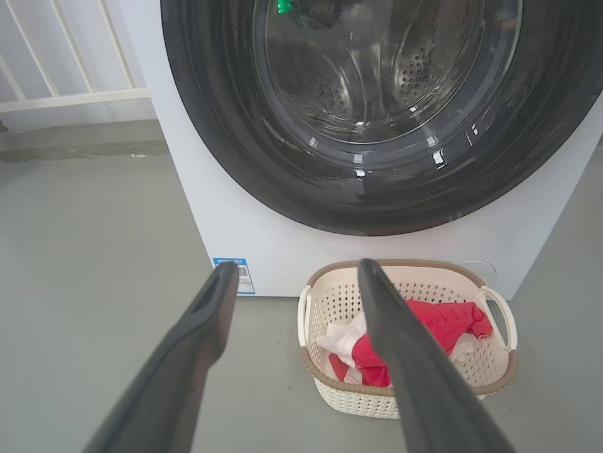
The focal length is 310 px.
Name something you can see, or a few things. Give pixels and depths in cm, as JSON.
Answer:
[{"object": "door", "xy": [335, 202], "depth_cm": 46.5}, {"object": "white railing", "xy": [51, 100], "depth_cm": 134.9}]

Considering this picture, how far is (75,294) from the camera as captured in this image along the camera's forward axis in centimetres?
77.6

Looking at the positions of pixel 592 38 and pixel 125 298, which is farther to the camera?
pixel 125 298

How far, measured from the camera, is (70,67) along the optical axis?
4.170 feet

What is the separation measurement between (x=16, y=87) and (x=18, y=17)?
1.000 ft

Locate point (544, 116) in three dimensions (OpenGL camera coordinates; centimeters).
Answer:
(28.3, 12.9, -35.7)

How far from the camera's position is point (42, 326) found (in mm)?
703

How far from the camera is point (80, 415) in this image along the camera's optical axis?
52.9 centimetres

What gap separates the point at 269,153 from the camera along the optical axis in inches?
17.17

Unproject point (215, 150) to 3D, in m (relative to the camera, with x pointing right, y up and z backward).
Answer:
(-0.120, 0.106, -0.436)

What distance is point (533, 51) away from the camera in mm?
331

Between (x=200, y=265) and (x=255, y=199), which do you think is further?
(x=200, y=265)

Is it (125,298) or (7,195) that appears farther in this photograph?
(7,195)

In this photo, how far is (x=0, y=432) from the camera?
20.06 inches

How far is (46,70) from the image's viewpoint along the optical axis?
50.38 inches

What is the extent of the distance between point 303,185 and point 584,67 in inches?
13.57

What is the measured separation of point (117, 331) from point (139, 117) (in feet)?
3.778

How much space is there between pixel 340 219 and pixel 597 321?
23.02 inches
